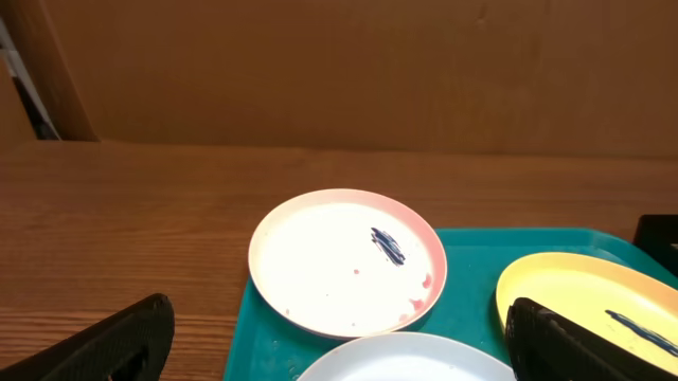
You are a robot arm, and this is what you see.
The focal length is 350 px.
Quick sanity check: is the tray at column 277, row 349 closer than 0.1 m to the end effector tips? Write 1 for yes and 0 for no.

0

